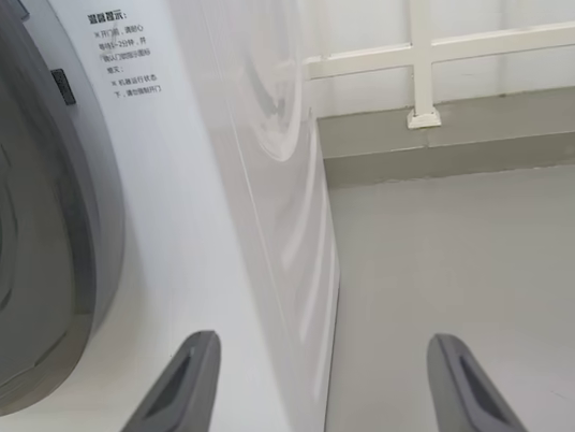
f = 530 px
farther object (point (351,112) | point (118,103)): Point (351,112)
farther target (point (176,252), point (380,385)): Point (380,385)
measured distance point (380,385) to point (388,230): 33cm
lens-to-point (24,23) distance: 29cm
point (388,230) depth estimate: 90cm
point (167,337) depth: 41cm
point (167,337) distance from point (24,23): 23cm
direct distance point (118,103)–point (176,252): 11cm
